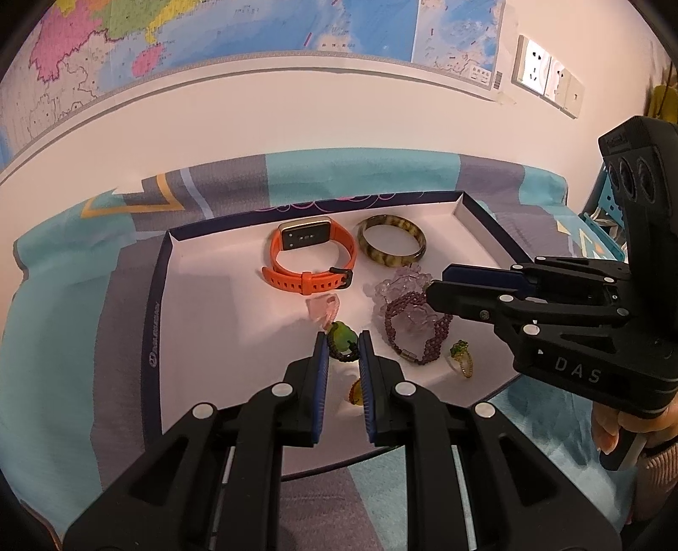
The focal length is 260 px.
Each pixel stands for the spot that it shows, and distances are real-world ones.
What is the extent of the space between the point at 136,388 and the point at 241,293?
0.345 ft

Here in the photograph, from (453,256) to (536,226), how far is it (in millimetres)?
188

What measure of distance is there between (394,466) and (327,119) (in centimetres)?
30.6

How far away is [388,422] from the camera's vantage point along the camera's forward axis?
68 millimetres

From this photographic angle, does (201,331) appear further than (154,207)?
No

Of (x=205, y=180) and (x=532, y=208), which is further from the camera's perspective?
(x=532, y=208)

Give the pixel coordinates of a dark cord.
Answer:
[341, 339]

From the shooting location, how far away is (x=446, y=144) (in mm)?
305

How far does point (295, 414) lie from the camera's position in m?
0.07

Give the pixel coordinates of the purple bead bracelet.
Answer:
[407,335]

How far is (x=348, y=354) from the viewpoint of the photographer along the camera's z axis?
0.404 feet

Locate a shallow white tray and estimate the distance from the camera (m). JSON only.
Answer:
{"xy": [204, 297], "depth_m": 0.172}

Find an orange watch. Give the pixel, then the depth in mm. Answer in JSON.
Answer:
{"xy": [312, 259], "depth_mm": 207}

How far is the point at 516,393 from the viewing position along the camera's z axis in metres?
0.14

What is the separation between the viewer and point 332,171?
10.63 inches

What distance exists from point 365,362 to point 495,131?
39.7 cm

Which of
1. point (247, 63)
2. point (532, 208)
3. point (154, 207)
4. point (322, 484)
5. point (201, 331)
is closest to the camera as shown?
point (322, 484)

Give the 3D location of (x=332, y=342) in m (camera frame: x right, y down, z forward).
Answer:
(-0.004, 0.033, 0.123)

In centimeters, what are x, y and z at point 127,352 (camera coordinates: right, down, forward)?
(-15.2, 5.6, 13.3)

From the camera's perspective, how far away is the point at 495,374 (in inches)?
5.89

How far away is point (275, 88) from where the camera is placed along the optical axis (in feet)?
0.67
